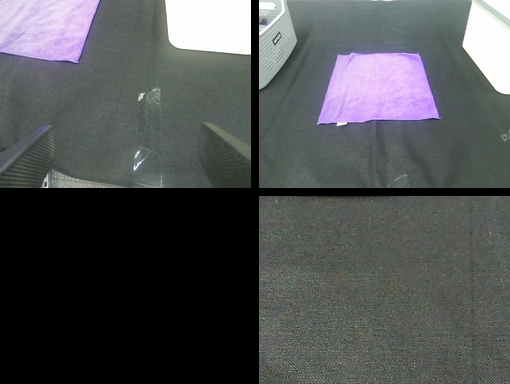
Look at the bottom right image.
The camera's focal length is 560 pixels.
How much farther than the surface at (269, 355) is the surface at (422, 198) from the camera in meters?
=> 0.085
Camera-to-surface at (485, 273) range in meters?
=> 0.385
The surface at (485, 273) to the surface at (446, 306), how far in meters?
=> 0.041
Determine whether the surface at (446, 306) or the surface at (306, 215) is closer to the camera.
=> surface at (446, 306)
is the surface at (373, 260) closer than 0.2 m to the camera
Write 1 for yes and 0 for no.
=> 0
